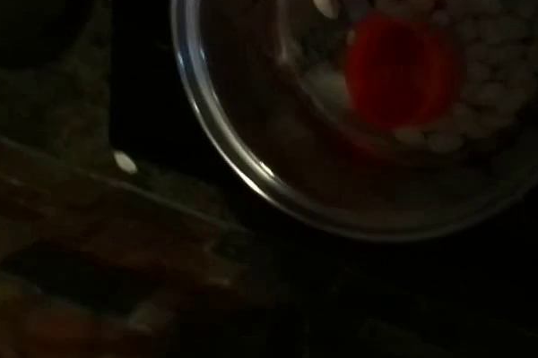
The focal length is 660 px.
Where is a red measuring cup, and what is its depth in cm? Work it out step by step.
Pixel: (403, 72)
Edges: (344, 64), (455, 88)
Apparent size = √((455 - 344)² + (88 - 64)²) = 114 px
Real size ≈ 5.8 cm
Depth = focal length × real size / apparent size = 660 × 5.8 / 114 = 33.6 cm
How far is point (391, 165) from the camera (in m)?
0.368
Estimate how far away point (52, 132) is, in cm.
53.5
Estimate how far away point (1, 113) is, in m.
0.541
